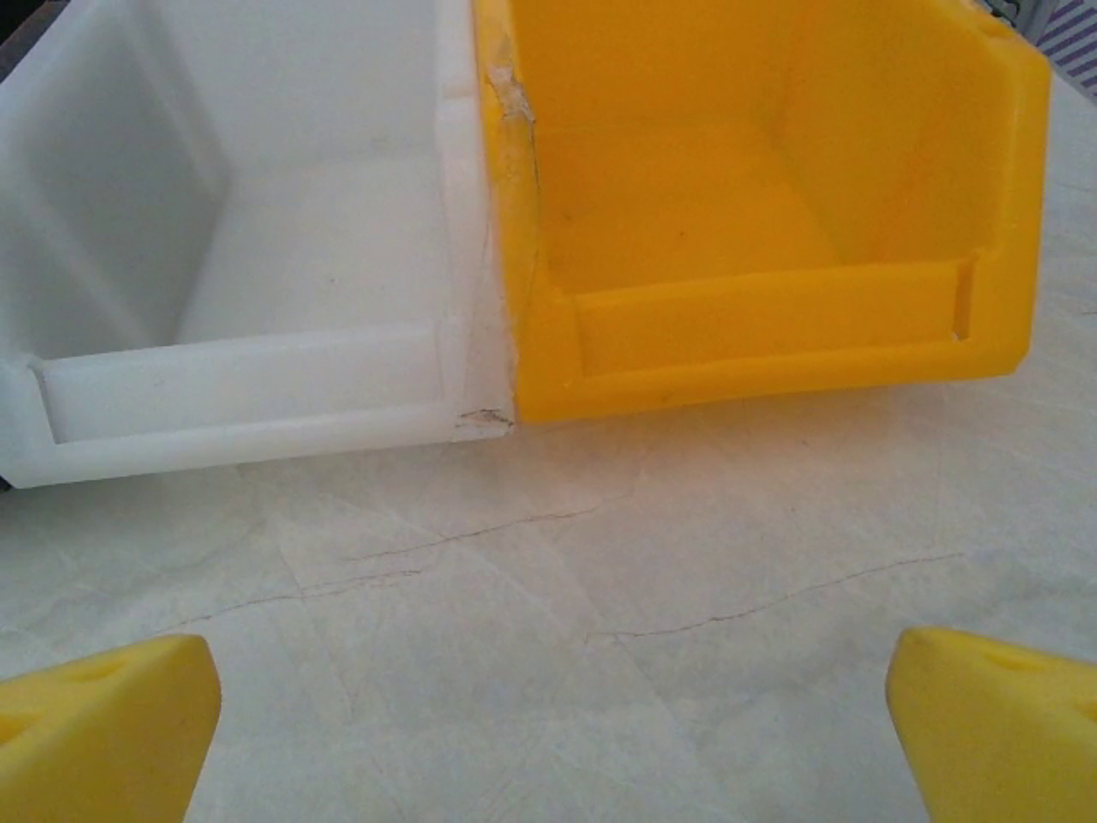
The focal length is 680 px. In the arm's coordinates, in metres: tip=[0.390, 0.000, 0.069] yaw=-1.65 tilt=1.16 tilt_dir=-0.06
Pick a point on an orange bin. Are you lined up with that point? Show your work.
Orange bin: at (773, 326)
Where the gripper would land if it went straight down: (566, 765)
Error right in the image ≈ 0.051 m
Error up in the image ≈ 0.080 m
Image right, in the arm's axes = (cos(yaw), sin(yaw)) = (cos(-1.65), sin(-1.65)) = (-0.079, -0.997)
Image up, in the arm's axes = (-sin(yaw), cos(yaw)) = (0.997, -0.079)
Move = error right × image right + error up × image up = 0.051 × (-0.079, -0.997) + 0.080 × (0.997, -0.079) = (0.076, -0.057) m
Target = tip + move = (0.390, 0.000) + (0.076, -0.057) = (0.466, -0.057) m
Distance to move = √(0.076² + (-0.057)²) = 0.095 m
Lined up (within 0.02 m)? 0.095 ≥ 0.02, so no
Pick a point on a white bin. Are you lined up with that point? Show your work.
White bin: at (240, 386)
Where the gripper would land if it went straight down: (566, 765)
Error right in the image ≈ -0.071 m
Error up in the image ≈ 0.070 m
Image right, in the arm's axes = (cos(yaw), sin(yaw)) = (cos(-1.65), sin(-1.65)) = (-0.079, -0.997)
Image up, in the arm's axes = (-sin(yaw), cos(yaw)) = (0.997, -0.079)
Move = error right × image right + error up × image up = -0.071 × (-0.079, -0.997) + 0.070 × (0.997, -0.079) = (0.075, 0.065) m
Target = tip + move = (0.390, 0.000) + (0.075, 0.065) = (0.465, 0.065) m
Distance to move = √(0.075² + 0.065²) = 0.099 m
Lined up (within 0.02 m)? 0.099 ≥ 0.02, so no
